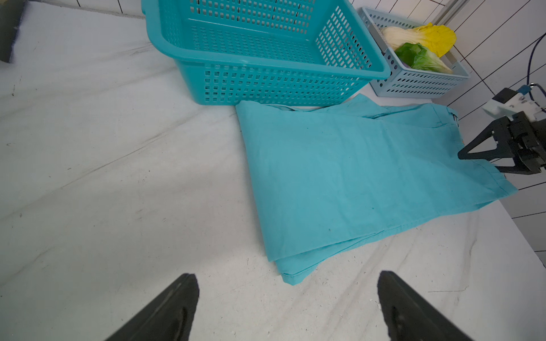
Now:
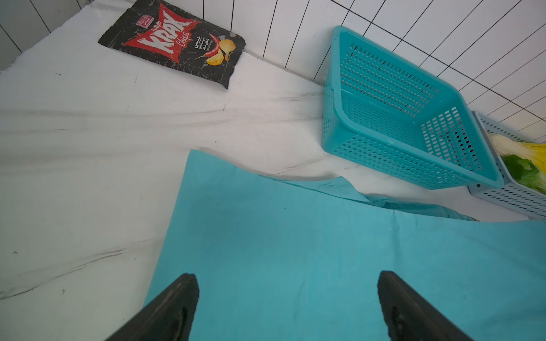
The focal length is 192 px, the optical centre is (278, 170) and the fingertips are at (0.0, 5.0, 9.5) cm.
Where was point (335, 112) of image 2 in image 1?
[154, 44]
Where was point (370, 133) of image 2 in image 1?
[214, 57]
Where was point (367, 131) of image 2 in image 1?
[209, 56]
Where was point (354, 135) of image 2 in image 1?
[203, 68]
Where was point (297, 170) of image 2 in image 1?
[161, 139]
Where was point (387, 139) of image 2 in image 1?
[240, 58]
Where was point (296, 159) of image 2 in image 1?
[158, 126]
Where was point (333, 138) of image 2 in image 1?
[193, 83]
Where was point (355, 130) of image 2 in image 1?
[193, 60]
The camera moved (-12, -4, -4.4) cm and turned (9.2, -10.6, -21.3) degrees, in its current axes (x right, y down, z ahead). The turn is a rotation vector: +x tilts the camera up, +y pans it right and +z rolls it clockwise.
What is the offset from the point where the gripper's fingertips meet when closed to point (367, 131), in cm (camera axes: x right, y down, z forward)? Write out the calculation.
Match in image 1: (209, 56)
Lens distortion: small
Corrected for the turn = (209, 56) rotated by (-9.2, 10.6, 21.3) degrees = (285, 87)
Parallax in x = 285 - 367 = -82 px
Pixels from centre = 285 - 278 = 7 px
Depth = (focal length · move right - pixels from centre · move ahead) / parallax = (192 · (-12) - 7 · (-4.4)) / (-82) = (-2304 - (-30.8)) / (-82) = -2273.2 / (-82) = 27.7 cm
Right of the camera ≈ 12.9 cm
Down from the camera ≈ -5.2 cm
Offset = (right, down, depth) - fingertips = (12.9, -5.2, 27.7) - (0.0, 5.0, 9.5) = (12.9, -10.2, 18.2) cm
Would the fingertips close on that exact spot? no
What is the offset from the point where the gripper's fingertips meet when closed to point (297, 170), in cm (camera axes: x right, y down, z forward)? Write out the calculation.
Match in image 1: (161, 139)
Lens distortion: small
Corrected for the turn = (161, 139) rotated by (-9.2, 10.6, 21.3) degrees = (218, 141)
Parallax in x = 218 - 297 = -79 px
Pixels from centre = 218 - 278 = -60 px
Depth = (focal length · move right - pixels from centre · move ahead) / parallax = (192 · (-12) - (-60) · (-4.4)) / (-79) = (-2304 - 264) / (-79) = -2568 / (-79) = 32.5 cm
Right of the camera = (x - centre x) · depth / focal length = (297 - 278) · 32.5 / 192 = 3.2 cm
Down from the camera = (y - centre y) · depth / focal length = (170 - 170) · 32.5 / 192 = 0.0 cm
Offset = (right, down, depth) - fingertips = (3.2, 0.0, 32.5) - (0.0, 5.0, 9.5) = (3.2, -5.0, 23.0) cm
Would the fingertips close on that exact spot? no
